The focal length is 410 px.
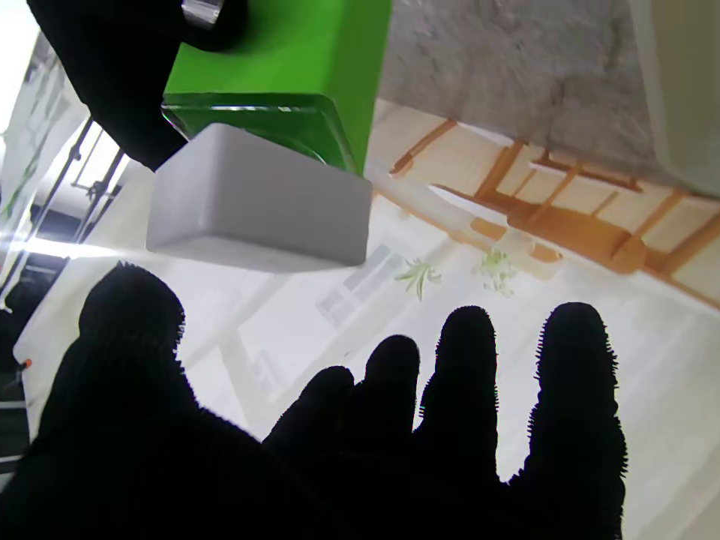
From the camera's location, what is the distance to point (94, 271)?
1.091 metres

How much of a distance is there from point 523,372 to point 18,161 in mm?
2351

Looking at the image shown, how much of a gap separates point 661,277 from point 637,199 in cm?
11.2

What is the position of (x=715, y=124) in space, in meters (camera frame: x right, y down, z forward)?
(0.284, -0.116, 0.330)

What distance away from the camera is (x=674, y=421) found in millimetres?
350

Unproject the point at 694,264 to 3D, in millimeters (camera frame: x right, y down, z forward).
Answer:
(334, -5, 413)

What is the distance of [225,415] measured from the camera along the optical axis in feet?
2.051

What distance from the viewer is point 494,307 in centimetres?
49.6

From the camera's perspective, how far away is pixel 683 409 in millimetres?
352

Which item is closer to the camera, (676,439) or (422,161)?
(676,439)

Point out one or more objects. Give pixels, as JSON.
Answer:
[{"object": "green blade", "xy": [286, 67]}]

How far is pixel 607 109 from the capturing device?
1.360ft

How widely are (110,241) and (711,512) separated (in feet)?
4.162

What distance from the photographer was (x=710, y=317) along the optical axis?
0.381 metres

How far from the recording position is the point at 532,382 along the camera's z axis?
42.6 cm

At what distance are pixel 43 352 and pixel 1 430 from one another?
179.3cm

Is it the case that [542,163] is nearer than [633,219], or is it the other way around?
[633,219]
